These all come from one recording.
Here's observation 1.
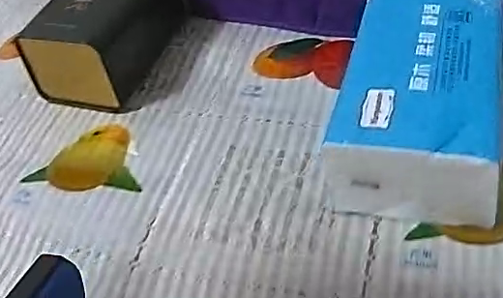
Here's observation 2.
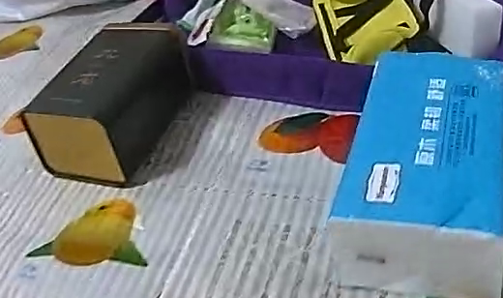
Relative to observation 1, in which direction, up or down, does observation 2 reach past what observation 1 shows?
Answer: up
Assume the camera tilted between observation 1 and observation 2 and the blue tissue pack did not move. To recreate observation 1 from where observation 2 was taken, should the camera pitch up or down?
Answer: down
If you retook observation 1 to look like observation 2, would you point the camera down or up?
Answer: up
